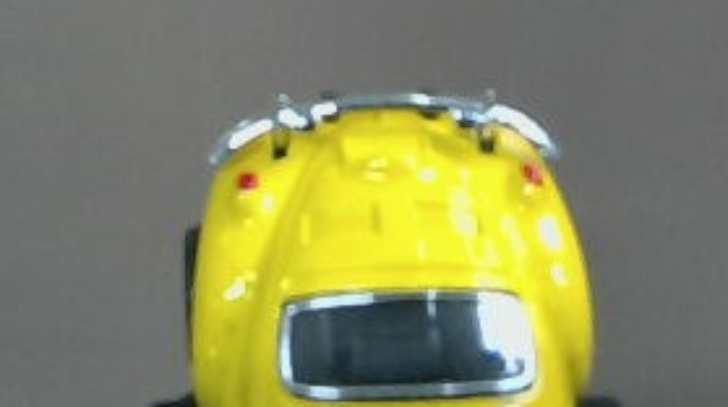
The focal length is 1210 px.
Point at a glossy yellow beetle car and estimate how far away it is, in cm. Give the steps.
Location: (390, 298)
Opposite edges: (194, 375), (585, 375)
Size in the image = 585 − 194 = 391 px
Physical size ≈ 4.4 cm
Distance from the camera = focal length × physical size ÷ size in the image = 1210 × 4.4 ÷ 391 = 13.6 cm
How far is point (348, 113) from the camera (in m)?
0.150
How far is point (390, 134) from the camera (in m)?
0.143
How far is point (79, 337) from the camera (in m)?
0.226
